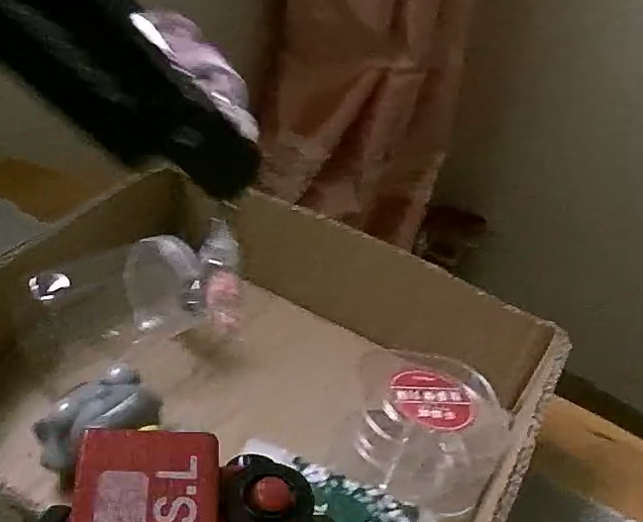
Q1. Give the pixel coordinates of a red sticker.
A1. x=432, y=397

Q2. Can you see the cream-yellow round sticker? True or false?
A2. false

